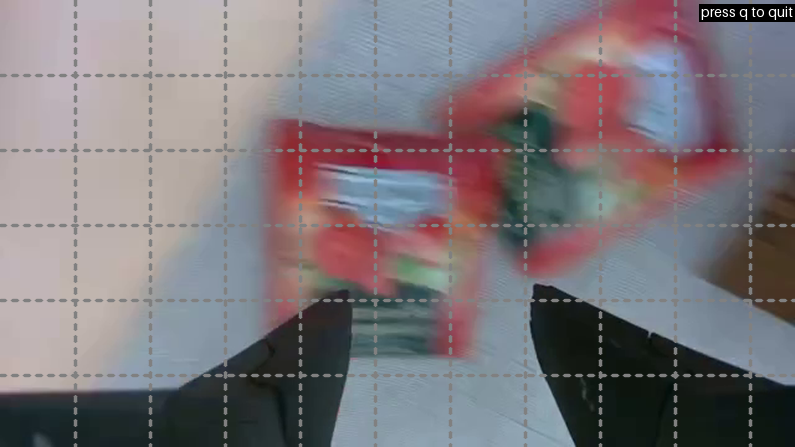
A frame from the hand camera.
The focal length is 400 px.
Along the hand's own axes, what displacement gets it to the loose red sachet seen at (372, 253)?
0.019 meters left / 0.006 meters up / 0.015 meters forward

